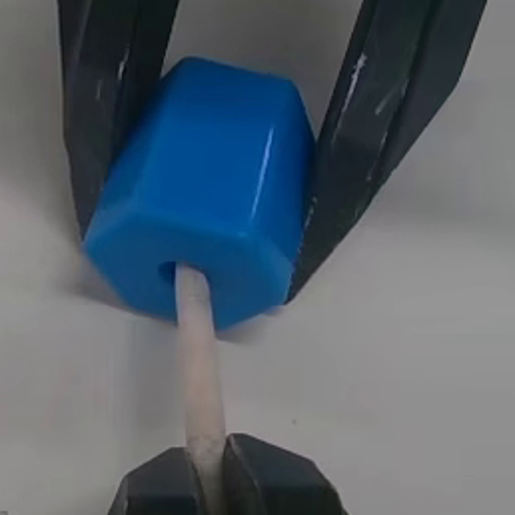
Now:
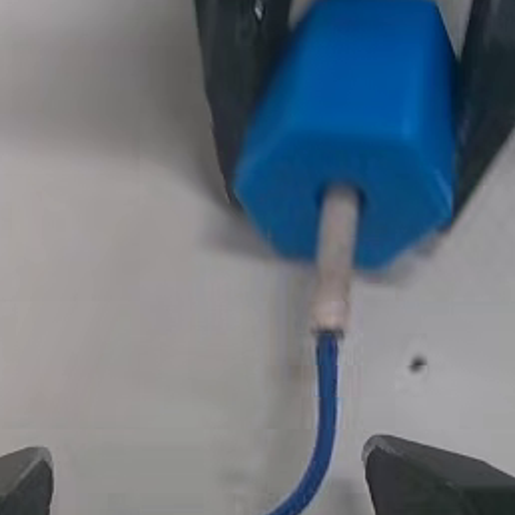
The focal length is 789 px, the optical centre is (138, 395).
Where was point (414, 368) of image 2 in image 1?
moved
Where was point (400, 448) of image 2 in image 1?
on the gripper
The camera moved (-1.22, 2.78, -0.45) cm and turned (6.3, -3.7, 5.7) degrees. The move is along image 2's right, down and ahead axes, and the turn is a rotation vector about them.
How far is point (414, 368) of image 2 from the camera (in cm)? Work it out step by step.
Match in image 1: it moved, so can't triangulate
Depth by eye ≈ 11.9 cm
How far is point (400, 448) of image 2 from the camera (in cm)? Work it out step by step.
Match in image 1: it moves with the camera, so can't triangulate
Depth by eye ≈ 9.0 cm
